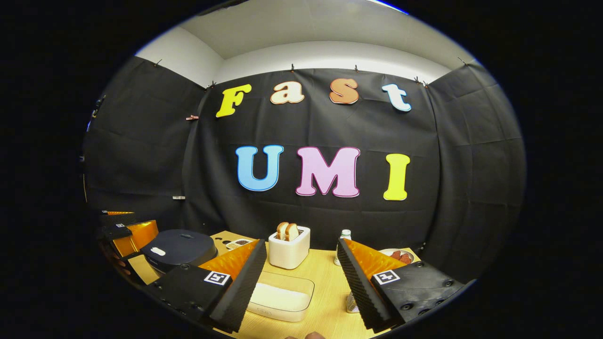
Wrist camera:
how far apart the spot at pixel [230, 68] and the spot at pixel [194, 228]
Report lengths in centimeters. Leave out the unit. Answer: 168.4
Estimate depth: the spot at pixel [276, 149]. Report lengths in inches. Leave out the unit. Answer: 34.7
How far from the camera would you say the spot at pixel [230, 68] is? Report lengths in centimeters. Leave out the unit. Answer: 103.0
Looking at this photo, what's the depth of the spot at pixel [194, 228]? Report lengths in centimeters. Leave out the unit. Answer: 85.9
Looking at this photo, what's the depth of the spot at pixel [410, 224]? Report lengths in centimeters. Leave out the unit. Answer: 69.9
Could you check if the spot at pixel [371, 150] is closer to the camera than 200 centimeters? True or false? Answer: True
